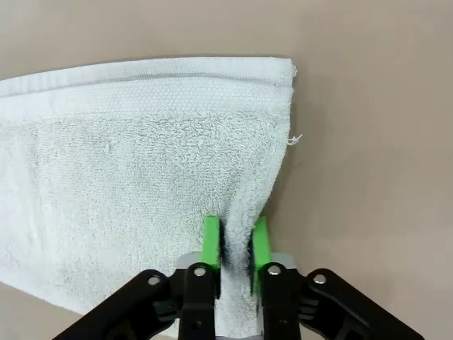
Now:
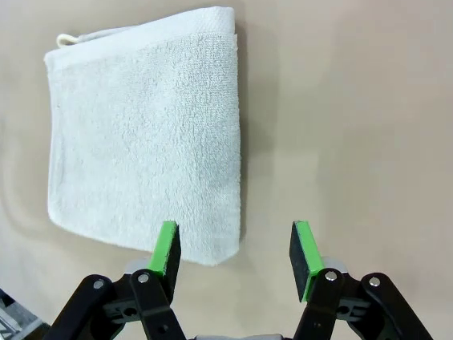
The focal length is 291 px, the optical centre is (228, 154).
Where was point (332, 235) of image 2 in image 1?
hidden
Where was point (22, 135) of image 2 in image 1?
out of view
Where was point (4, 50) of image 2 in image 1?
out of view
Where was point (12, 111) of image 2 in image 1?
out of view
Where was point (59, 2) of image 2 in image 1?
out of view
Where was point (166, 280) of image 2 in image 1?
on the gripper
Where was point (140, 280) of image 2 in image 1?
on the gripper
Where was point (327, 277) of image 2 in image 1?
on the gripper
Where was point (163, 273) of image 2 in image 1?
on the gripper
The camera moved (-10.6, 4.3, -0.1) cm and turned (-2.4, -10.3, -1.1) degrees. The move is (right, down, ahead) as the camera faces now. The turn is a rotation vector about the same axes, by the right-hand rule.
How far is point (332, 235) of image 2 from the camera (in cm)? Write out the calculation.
Same point in image 1: hidden, so can't triangulate
Estimated depth: about 19.6 cm
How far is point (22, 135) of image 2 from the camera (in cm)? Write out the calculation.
Same point in image 1: out of view, so can't triangulate
Estimated depth: about 29.9 cm
